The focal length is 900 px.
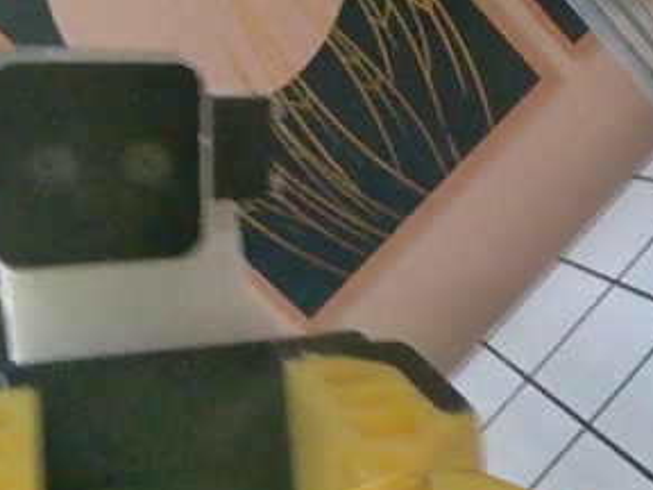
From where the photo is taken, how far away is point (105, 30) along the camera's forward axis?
29.28 inches

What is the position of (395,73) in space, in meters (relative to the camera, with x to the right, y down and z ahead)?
(0.062, -0.152, 0.788)

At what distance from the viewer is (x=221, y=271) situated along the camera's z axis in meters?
0.19

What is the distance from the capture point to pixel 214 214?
0.19 metres

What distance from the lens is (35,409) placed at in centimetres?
15.6

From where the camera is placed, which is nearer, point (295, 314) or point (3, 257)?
point (3, 257)

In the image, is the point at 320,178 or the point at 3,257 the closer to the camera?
the point at 3,257

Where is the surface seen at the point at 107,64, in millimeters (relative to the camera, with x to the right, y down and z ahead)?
(-42, -35, 178)

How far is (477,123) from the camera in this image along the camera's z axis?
80.7 centimetres

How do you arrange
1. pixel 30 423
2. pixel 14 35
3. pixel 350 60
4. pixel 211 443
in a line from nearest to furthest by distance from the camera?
1. pixel 30 423
2. pixel 211 443
3. pixel 14 35
4. pixel 350 60

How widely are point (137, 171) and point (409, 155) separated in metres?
0.63

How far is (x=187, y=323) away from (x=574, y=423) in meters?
0.46

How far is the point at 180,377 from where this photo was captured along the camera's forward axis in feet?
0.60

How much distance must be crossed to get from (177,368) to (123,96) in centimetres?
5.5

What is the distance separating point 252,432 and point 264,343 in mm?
19

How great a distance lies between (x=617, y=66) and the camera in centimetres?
81.9

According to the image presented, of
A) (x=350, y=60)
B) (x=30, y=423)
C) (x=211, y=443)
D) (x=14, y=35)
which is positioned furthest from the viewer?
(x=350, y=60)

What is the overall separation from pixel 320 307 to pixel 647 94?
0.37m

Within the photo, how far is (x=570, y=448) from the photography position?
57.8cm

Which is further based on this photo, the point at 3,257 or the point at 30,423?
the point at 3,257

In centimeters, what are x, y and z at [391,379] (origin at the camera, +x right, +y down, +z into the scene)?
(1.2, 2.5, 16.6)

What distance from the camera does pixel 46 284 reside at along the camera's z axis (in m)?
0.18
